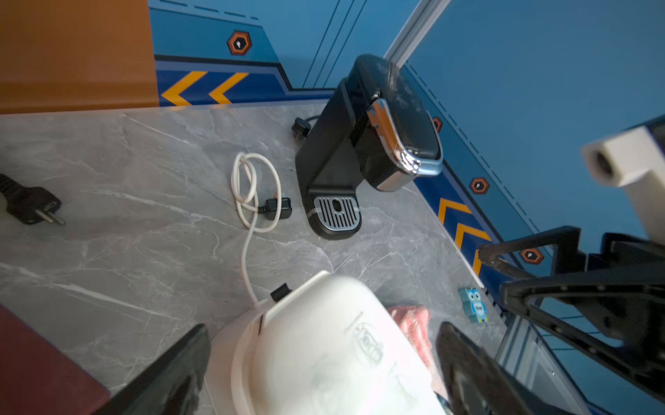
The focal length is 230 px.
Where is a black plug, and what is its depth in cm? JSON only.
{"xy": [268, 209], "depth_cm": 39.3}
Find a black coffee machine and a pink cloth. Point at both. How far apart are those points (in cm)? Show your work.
Black coffee machine: pixel (372, 139), depth ≈ 32.1 cm
Pink cloth: pixel (409, 316), depth ≈ 37.5 cm
Gap across the image ≈ 26.4 cm
Depth gap = 37.5 - 32.1 = 5.4 cm
Total distance = sqrt(gap across the image^2 + depth gap^2) = sqrt(26.4^2 + 5.4^2) = 26.9 cm
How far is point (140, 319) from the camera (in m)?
0.276
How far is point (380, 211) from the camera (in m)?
0.553
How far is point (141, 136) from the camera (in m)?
0.376
